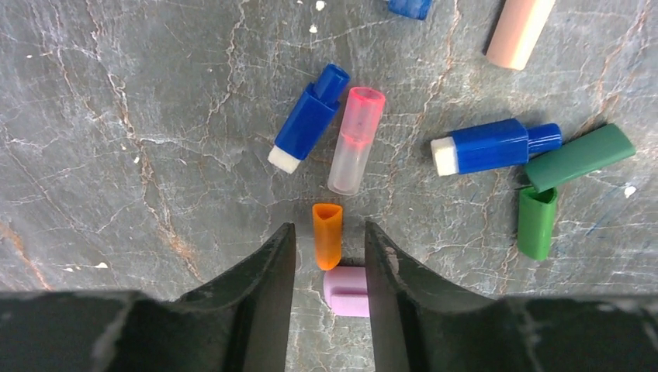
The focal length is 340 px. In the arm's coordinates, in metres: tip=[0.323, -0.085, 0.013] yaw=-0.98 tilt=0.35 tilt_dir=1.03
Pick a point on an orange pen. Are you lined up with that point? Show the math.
Orange pen: pixel (327, 212)
Going straight down, the gripper lands at: (329, 228)
Offset right in the picture ~ -0.001 m
Offset up in the picture ~ 0.009 m
Picture right, in the arm's axes = (cos(yaw), sin(yaw)) = (cos(-0.98), sin(-0.98)) = (0.557, -0.830)
Picture up, in the arm's axes = (-sin(yaw), cos(yaw)) = (0.830, 0.557)
Move = offset right * picture right + offset up * picture up = -0.001 * (0.557, -0.830) + 0.009 * (0.830, 0.557) = (0.007, 0.006) m
New position = tip + move = (0.323, -0.085) + (0.007, 0.006) = (0.330, -0.079) m
Length of the move = sqrt(0.007**2 + 0.006**2) = 0.009 m
Lined up (within 0.02 m)? 0.009 < 0.02, so yes
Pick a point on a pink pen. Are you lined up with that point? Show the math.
Pink pen: pixel (366, 100)
Going straight down, the gripper lands at: (329, 228)
Offset right in the picture ~ 0.013 m
Offset up in the picture ~ 0.061 m
Picture right, in the arm's axes = (cos(yaw), sin(yaw)) = (cos(-0.98), sin(-0.98)) = (0.557, -0.830)
Picture up, in the arm's axes = (-sin(yaw), cos(yaw)) = (0.830, 0.557)
Move = offset right * picture right + offset up * picture up = 0.013 * (0.557, -0.830) + 0.061 * (0.830, 0.557) = (0.058, 0.023) m
New position = tip + move = (0.323, -0.085) + (0.058, 0.023) = (0.381, -0.062) m
Length of the move = sqrt(0.058**2 + 0.023**2) = 0.062 m
Lined up (within 0.02 m)? 0.062 >= 0.02, so no
